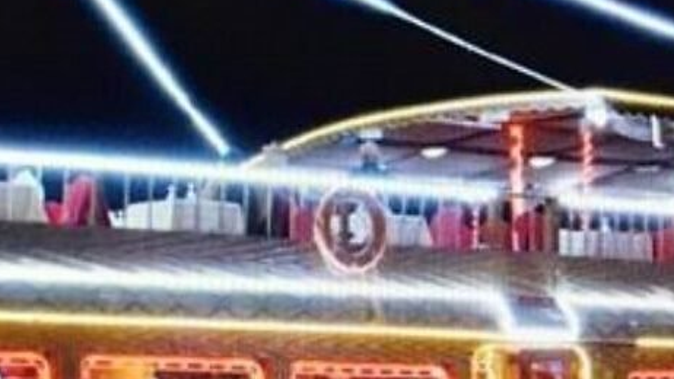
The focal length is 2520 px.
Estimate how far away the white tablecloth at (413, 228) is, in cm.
1965.6
